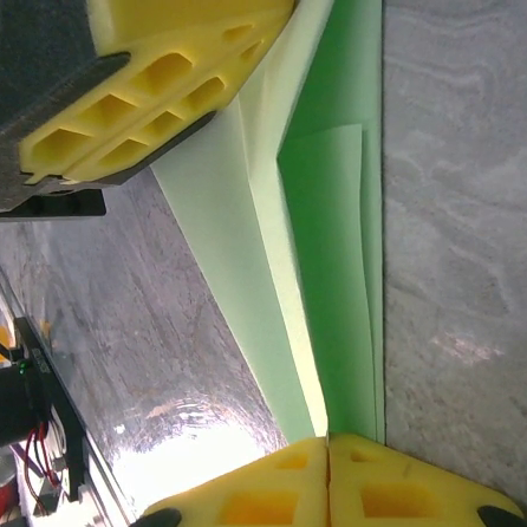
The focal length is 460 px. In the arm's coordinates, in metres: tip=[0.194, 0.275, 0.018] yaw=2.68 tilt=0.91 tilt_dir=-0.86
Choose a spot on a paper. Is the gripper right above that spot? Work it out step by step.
Paper: pixel (272, 192)
Going straight down, the gripper lands at: (350, 449)
Error right in the image: about -0.017 m
Error up in the image: about 0.055 m
Image right, in the arm's axes = (cos(yaw), sin(yaw)) = (cos(2.68), sin(2.68)) = (-0.895, 0.445)
Image up, in the arm's axes = (-sin(yaw), cos(yaw)) = (-0.445, -0.895)
Move = error right * image right + error up * image up = -0.017 * (-0.895, 0.445) + 0.055 * (-0.445, -0.895) = (-0.009, -0.057) m
New position = tip + move = (0.194, 0.275) + (-0.009, -0.057) = (0.185, 0.218) m
Distance to move = sqrt((-0.009)^2 + (-0.057)^2) = 0.058 m
Lined up (within 0.02 m)? 0.058 >= 0.02, so no
